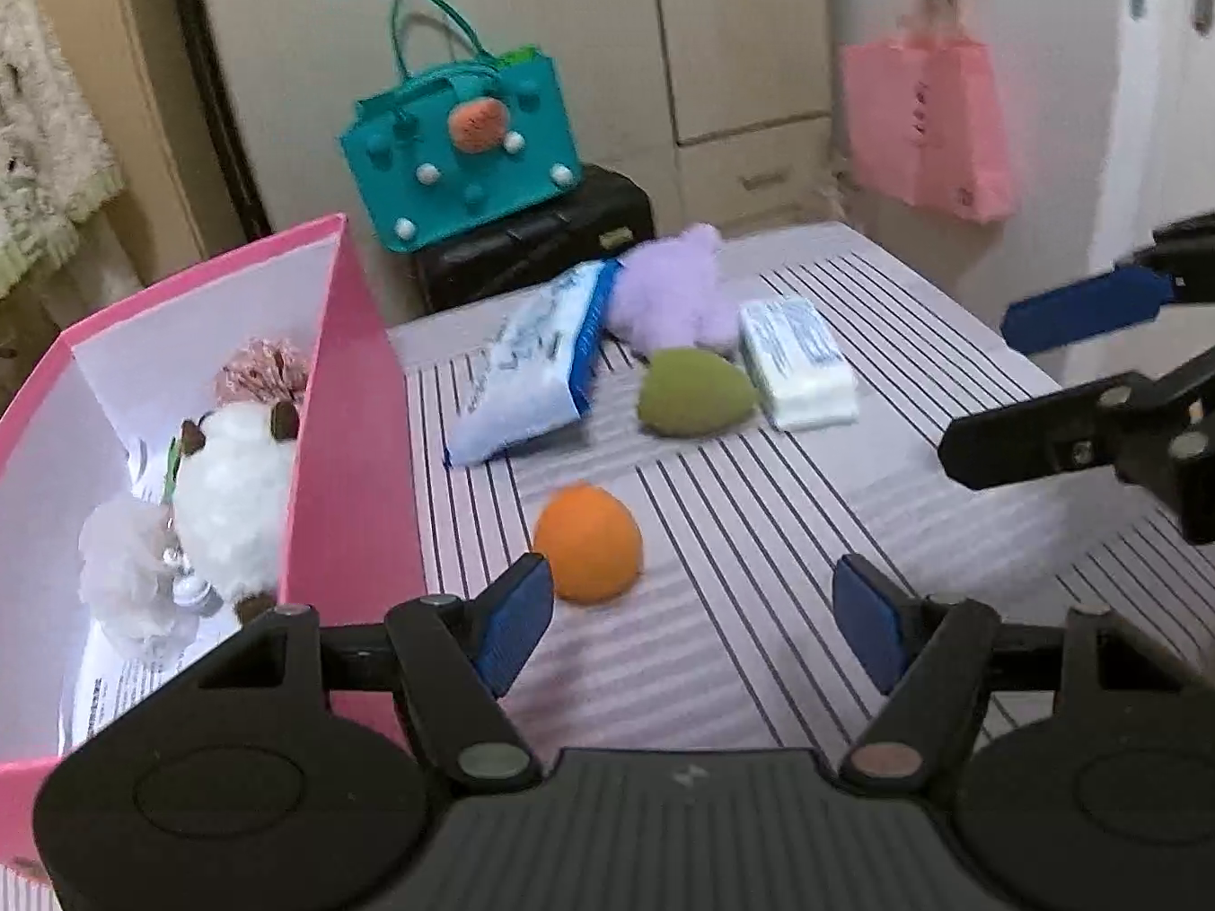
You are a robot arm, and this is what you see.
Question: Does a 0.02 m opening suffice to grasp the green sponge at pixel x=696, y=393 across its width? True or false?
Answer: false

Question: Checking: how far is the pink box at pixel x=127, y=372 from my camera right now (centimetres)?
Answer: 28.4 cm

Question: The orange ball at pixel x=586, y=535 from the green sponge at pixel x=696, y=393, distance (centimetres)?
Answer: 9.1 cm

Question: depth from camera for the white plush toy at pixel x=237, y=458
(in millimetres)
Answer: 218 mm

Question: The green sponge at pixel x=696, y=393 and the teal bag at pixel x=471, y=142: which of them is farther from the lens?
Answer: the teal bag

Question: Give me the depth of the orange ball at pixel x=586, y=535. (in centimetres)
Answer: 22.7 cm

